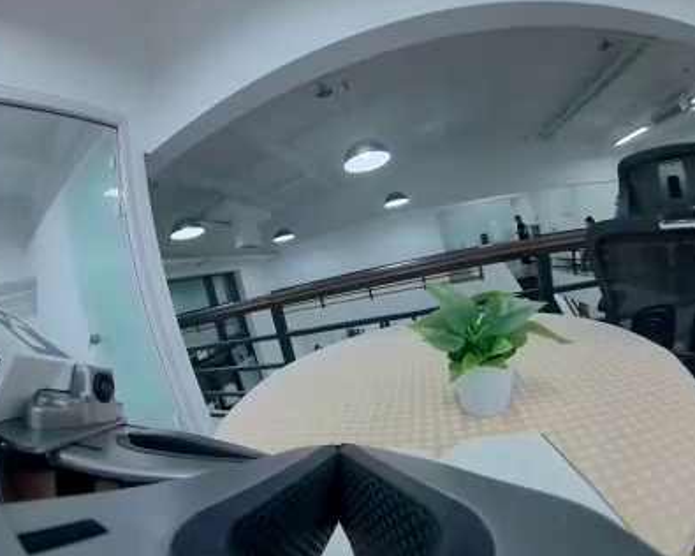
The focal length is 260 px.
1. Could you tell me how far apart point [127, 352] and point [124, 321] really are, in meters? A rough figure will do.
Just about 0.24 meters.
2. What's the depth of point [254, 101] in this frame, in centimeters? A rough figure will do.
I'd estimate 143 centimeters.
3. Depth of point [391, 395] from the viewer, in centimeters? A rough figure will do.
That's 50 centimeters.
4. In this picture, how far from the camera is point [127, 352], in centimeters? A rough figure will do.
Depth: 148 centimeters.
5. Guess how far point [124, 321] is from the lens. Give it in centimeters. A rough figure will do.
Looks like 145 centimeters.
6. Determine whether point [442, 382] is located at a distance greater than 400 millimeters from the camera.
yes
